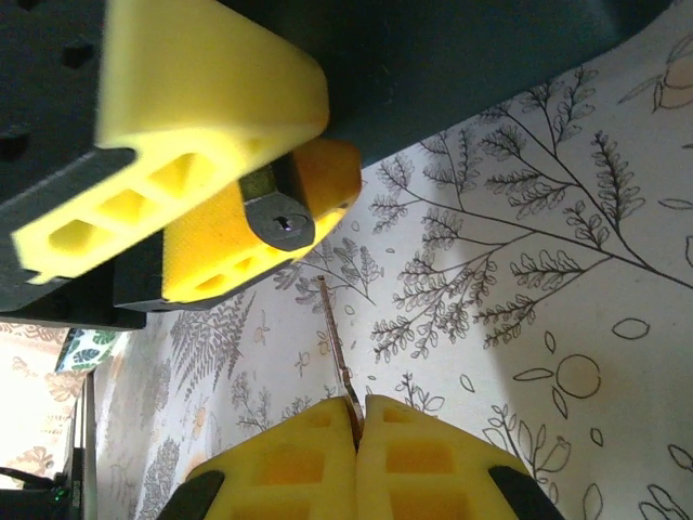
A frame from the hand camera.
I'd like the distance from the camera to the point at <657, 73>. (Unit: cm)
About 9.5 cm from the camera.
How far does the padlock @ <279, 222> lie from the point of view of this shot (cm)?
Maybe 9.3 cm.
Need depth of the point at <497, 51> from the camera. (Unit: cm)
Depth: 8.7 cm.
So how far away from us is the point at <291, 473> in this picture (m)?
It's 0.070 m away.
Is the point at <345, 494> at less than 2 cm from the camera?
no
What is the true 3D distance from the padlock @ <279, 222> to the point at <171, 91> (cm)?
roughly 3.6 cm
